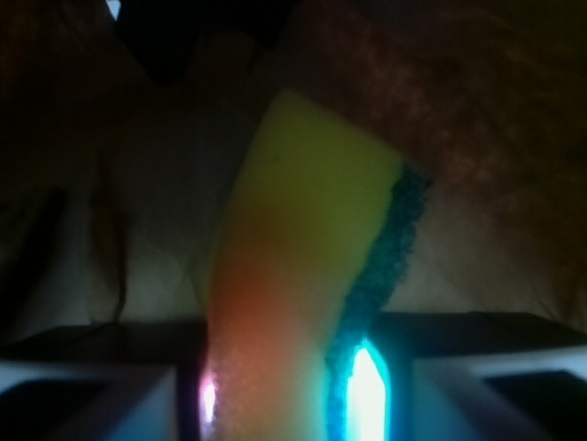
* **the point at (518, 212) distance from viewpoint (centimeters):** 7.4
* **the point at (120, 134) depth (centimeters):** 6.5
* **the point at (457, 296) distance from lens (centimeters):** 8.1
